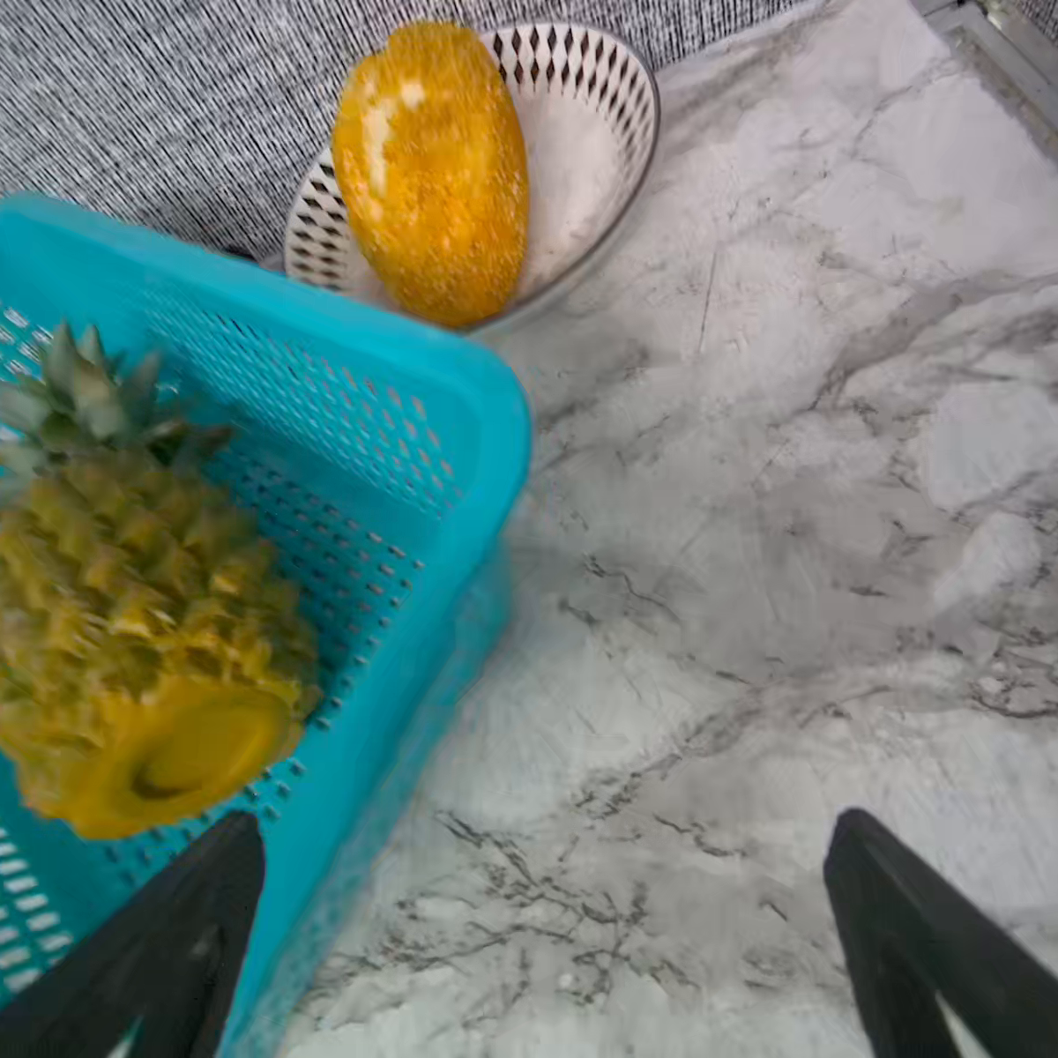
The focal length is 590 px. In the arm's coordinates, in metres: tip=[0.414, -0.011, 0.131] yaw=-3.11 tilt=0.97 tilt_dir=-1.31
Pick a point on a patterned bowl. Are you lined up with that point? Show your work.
Patterned bowl: pixel (582, 85)
Spot straight below the gripper: (656, 846)
Gap right in the picture ≈ -0.010 m
Gap up in the picture ≈ 0.332 m
Picture right, in the arm's axes = (cos(yaw), sin(yaw)) = (cos(-3.11), sin(-3.11)) = (-1.000, -0.032)
Picture up, in the arm's axes = (-sin(yaw), cos(yaw)) = (0.032, -1.000)
Move = gap right × picture right + gap up × picture up = -0.010 × (-1.000, -0.032) + 0.332 × (0.032, -1.000) = (0.021, -0.332) m
Target = tip + move = (0.414, -0.011) + (0.021, -0.332) = (0.435, -0.343) m
Length of the move = √(0.021² + (-0.332)²) = 0.333 m
Lined up (within 0.02 m)? 0.333 ≥ 0.02, so no
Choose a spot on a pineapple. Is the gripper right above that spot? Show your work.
Pineapple: pixel (147, 641)
Spot straight below the gripper: (656, 846)
Gap right in the picture ≈ -0.131 m
Gap up in the picture ≈ 0.048 m
Picture right, in the arm's axes = (cos(yaw), sin(yaw)) = (cos(-3.11), sin(-3.11)) = (-1.000, -0.032)
Picture up, in the arm's axes = (-sin(yaw), cos(yaw)) = (0.032, -1.000)
Move = gap right × picture right + gap up × picture up = -0.131 × (-1.000, -0.032) + 0.048 × (0.032, -1.000) = (0.133, -0.044) m
Target = tip + move = (0.414, -0.011) + (0.133, -0.044) = (0.547, -0.055) m
Length of the move = √(0.133² + (-0.044)²) = 0.140 m
Lined up (within 0.02 m)? 0.140 ≥ 0.02, so no
